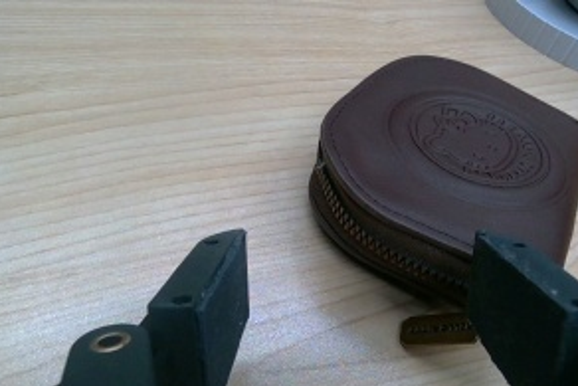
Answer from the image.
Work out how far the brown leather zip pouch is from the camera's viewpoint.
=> 13.8 cm
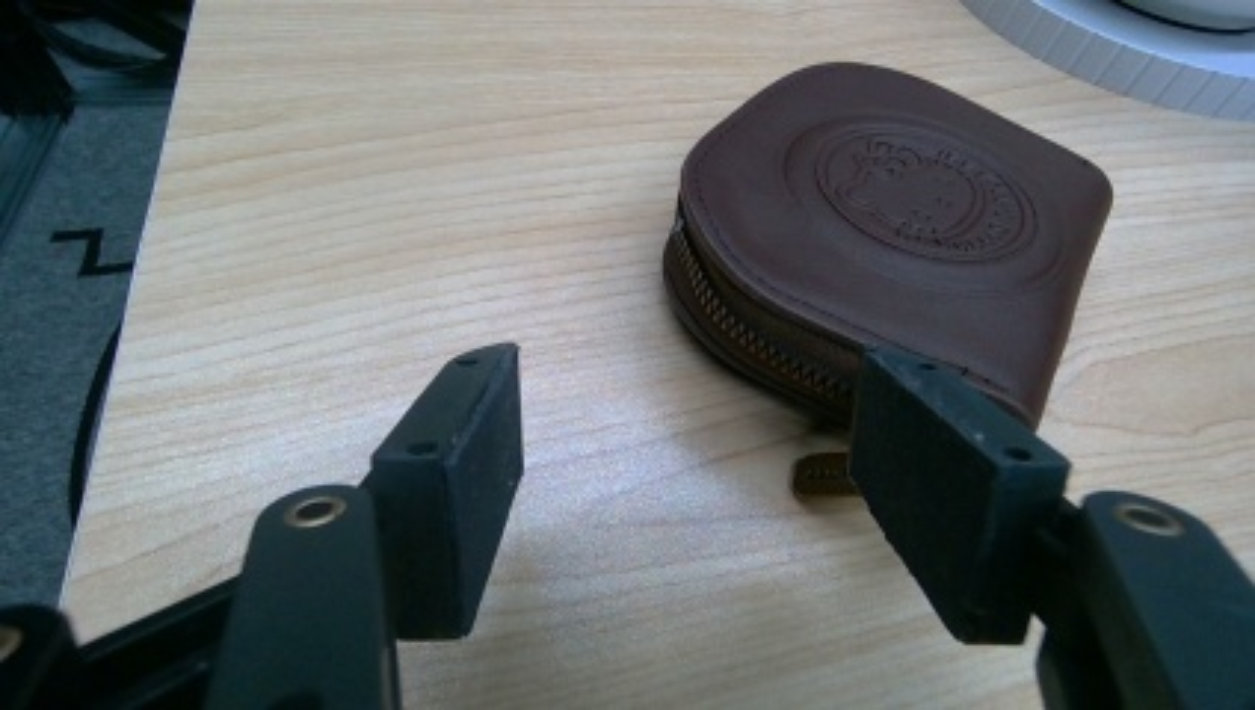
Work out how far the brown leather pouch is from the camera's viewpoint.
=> 13.6 cm
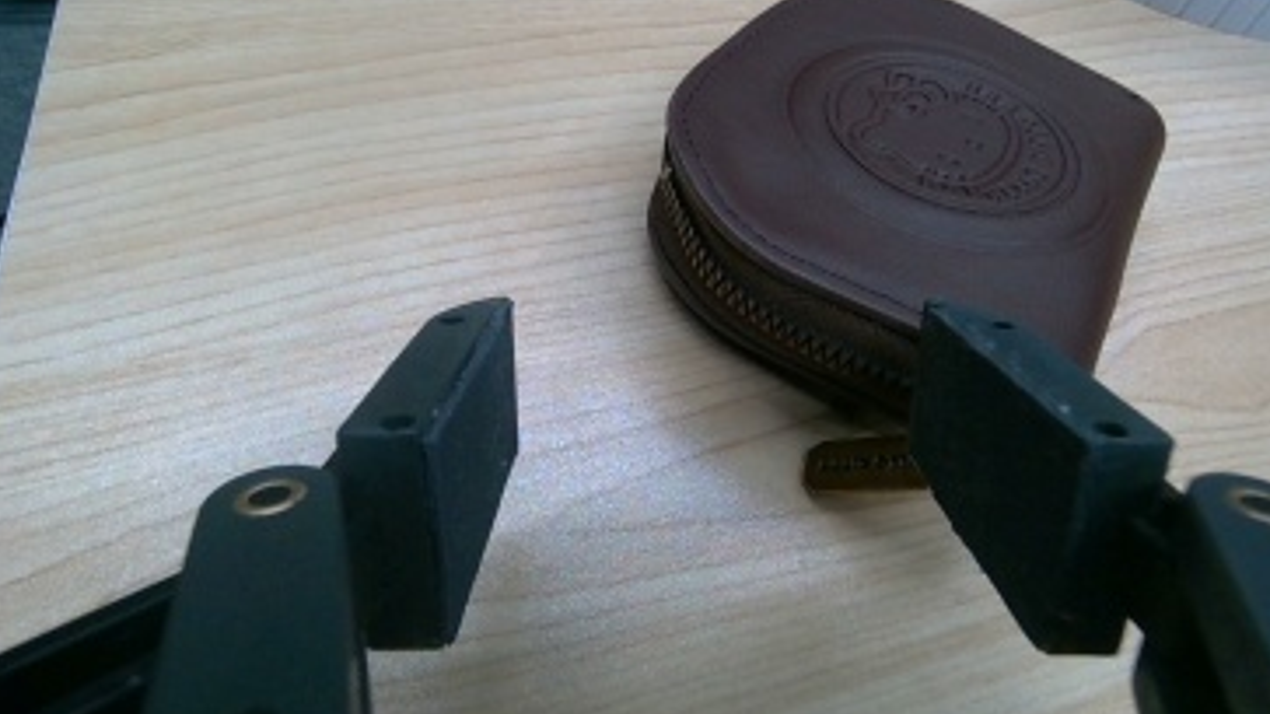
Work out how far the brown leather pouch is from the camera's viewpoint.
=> 13.8 cm
